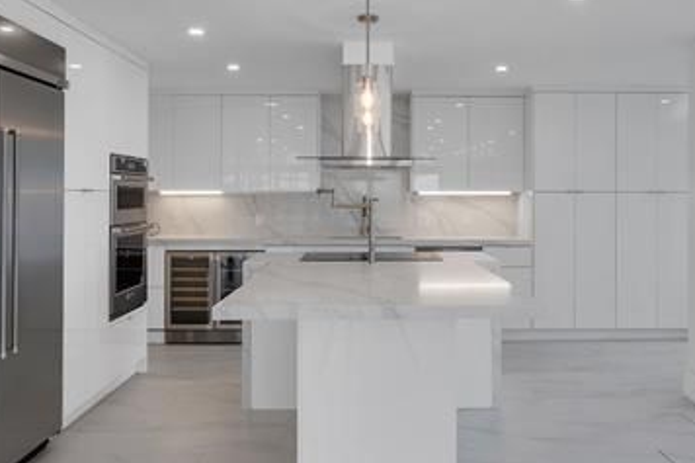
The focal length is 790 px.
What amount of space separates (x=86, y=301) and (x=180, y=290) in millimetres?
2343

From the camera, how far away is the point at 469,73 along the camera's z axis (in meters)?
6.35

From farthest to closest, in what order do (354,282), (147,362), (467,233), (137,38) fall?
(467,233) → (147,362) → (137,38) → (354,282)

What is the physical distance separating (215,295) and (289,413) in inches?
88.3

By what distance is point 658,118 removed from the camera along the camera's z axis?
23.0 ft

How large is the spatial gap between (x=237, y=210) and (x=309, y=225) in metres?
0.72

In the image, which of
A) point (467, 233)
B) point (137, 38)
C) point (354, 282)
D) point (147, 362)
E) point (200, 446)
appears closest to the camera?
point (354, 282)

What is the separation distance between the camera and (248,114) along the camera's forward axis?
23.7 ft

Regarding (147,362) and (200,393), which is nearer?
(200,393)

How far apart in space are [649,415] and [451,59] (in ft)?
9.05

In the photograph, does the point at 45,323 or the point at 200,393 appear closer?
the point at 45,323

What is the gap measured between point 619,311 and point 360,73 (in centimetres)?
381

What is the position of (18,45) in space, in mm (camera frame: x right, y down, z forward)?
(-1489, -847, 3623)

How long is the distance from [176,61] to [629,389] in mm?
4001

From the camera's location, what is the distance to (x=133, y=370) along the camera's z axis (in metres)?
5.84

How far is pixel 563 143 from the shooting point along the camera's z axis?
6978mm

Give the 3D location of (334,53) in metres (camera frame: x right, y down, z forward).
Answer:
(-0.08, -1.24, 5.45)

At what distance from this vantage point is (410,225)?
7.76 m

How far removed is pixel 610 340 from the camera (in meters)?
7.11

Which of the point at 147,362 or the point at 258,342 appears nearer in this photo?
the point at 258,342

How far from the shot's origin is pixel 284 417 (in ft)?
15.9

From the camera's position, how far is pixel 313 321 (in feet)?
10.5

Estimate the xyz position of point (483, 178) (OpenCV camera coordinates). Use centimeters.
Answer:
(126, -49, 722)
